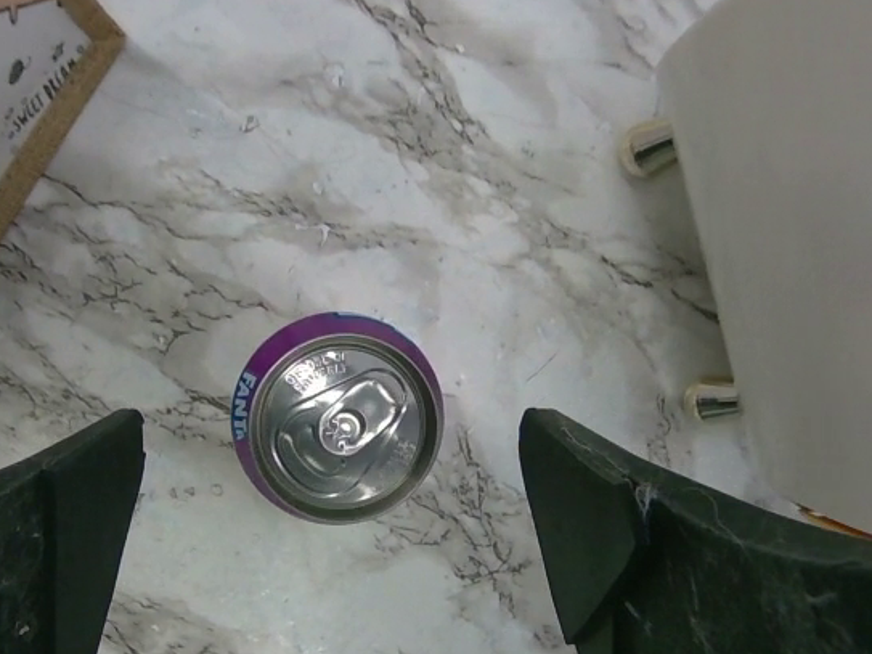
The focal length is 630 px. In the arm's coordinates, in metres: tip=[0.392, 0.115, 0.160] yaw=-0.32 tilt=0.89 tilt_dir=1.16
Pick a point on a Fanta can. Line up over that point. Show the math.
Fanta can: at (346, 423)
Where the gripper would land: (323, 407)
Gap right in the picture: about 0.007 m
Gap up in the picture: about -0.004 m
Picture right, in the arm's axes = (cos(yaw), sin(yaw)) = (cos(-0.32), sin(-0.32)) = (0.949, -0.315)
Picture up, in the arm's axes = (-sin(yaw), cos(yaw)) = (0.315, 0.949)
Move = gap right * picture right + gap up * picture up = 0.007 * (0.949, -0.315) + (-0.004) * (0.315, 0.949) = (0.005, -0.006) m
New position = tip + move = (0.392, 0.115) + (0.005, -0.006) = (0.397, 0.109) m
Length of the move = sqrt(0.005^2 + (-0.006)^2) = 0.008 m
Lined up before moving (within 0.02 m)? 0.008 < 0.02, so yes
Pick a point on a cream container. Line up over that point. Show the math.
Cream container: at (794, 225)
Where the gripper would land: (323, 407)
Gap right in the picture: about 0.138 m
Gap up in the picture: about 0.053 m
Picture right, in the arm's axes = (cos(yaw), sin(yaw)) = (cos(-0.32), sin(-0.32)) = (0.949, -0.315)
Picture up, in the arm's axes = (-sin(yaw), cos(yaw)) = (0.315, 0.949)
Move = gap right * picture right + gap up * picture up = 0.138 * (0.949, -0.315) + 0.053 * (0.315, 0.949) = (0.148, 0.007) m
New position = tip + move = (0.392, 0.115) + (0.148, 0.007) = (0.540, 0.122) m
Length of the move = sqrt(0.148^2 + 0.007^2) = 0.148 m
Lined up before moving (within 0.02 m)? 0.148 >= 0.02, so no
